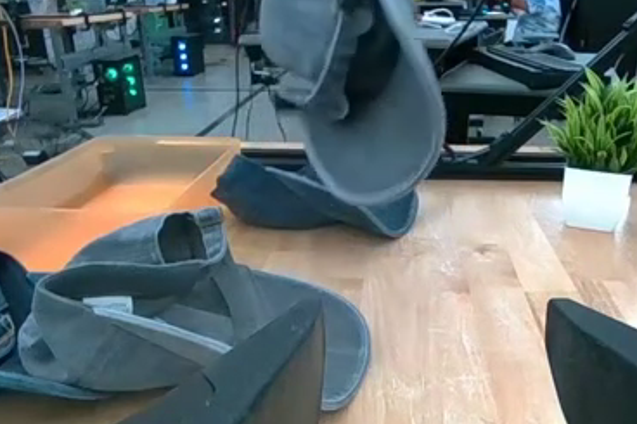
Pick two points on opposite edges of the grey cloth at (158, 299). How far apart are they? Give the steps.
Actual span ≈ 20.8 cm
Endpoints: (37, 288), (363, 318)
Apparent span = √((363 − 37)² + (318 − 288)²) = 327 px
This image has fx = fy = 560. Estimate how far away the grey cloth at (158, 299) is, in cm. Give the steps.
Distance from the camera = focal length × actual span / apparent span = 560 × 20.8 / 327 = 35.6 cm
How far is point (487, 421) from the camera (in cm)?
33.9
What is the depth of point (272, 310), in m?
0.43
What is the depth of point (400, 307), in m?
0.46
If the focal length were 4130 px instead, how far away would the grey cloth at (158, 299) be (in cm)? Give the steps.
Distance from the camera = focal length × actual span / apparent span = 4130 × 20.8 / 327 = 262.7 cm
